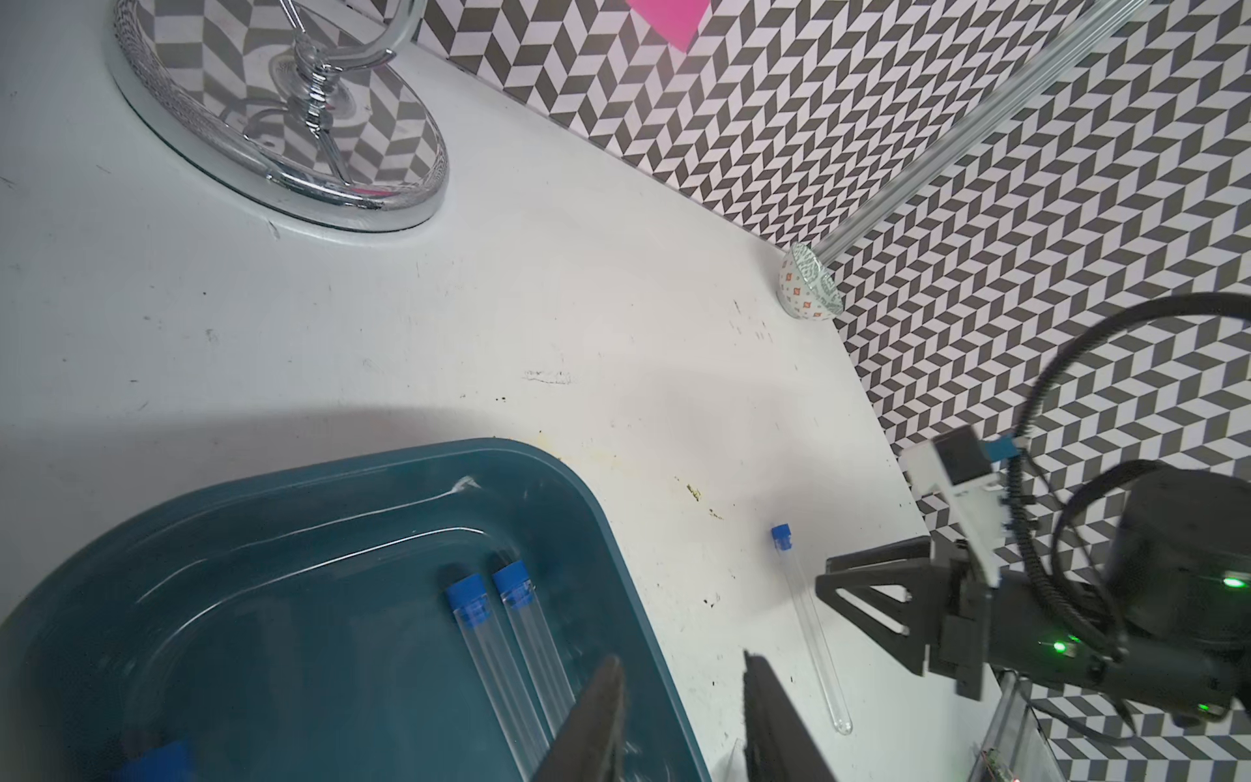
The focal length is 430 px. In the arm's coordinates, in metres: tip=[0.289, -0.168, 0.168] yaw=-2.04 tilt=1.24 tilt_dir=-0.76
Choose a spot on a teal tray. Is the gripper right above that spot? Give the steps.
Teal tray: at (594, 516)
Going straight down, the gripper lands at: (431, 717)
Error right in the picture ~ 0.035 m
Error up in the picture ~ 0.074 m
Picture right, in the arm's axes = (cos(yaw), sin(yaw)) = (cos(-2.04), sin(-2.04)) = (-0.452, -0.892)
Picture up, in the arm's axes = (-sin(yaw), cos(yaw)) = (0.892, -0.452)
Move = error right * picture right + error up * picture up = 0.035 * (-0.452, -0.892) + 0.074 * (0.892, -0.452) = (0.050, -0.065) m
Goal = tip + move = (0.289, -0.168) + (0.050, -0.065) = (0.339, -0.233) m
Length of the move = sqrt(0.050**2 + (-0.065)**2) = 0.082 m
Lined up (within 0.02 m)? 0.082 >= 0.02, so no
